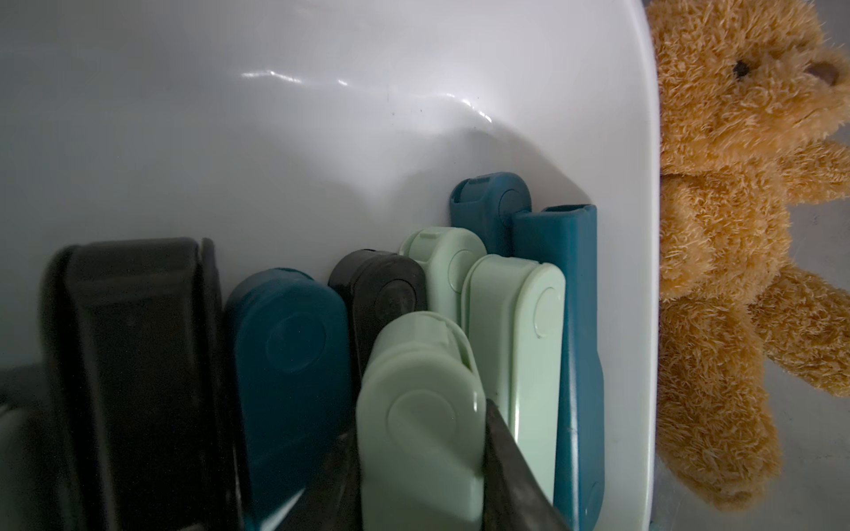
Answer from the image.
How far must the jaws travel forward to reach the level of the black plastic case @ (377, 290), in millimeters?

16 millimeters

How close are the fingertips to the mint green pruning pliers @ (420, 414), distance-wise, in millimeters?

30 millimeters

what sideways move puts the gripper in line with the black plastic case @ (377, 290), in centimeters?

1.5 centimeters left

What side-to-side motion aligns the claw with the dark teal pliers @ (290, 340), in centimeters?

3.5 centimeters left

